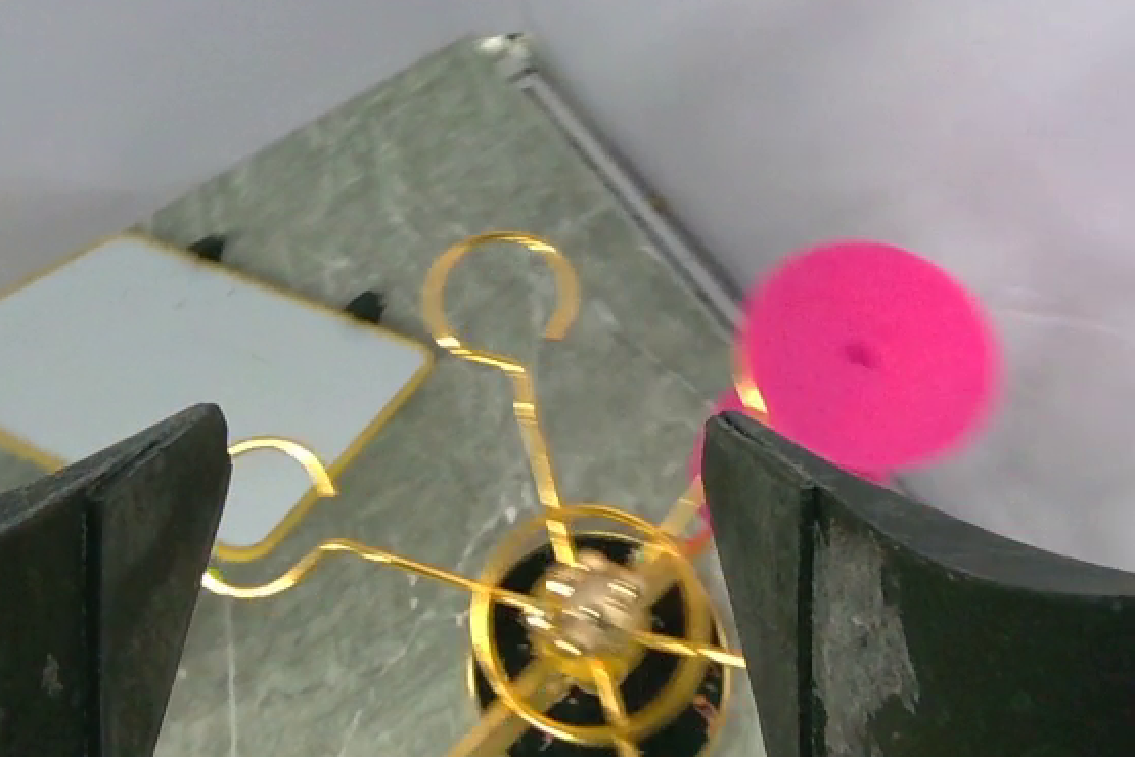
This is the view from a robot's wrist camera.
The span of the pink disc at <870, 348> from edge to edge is 7.2 centimetres.
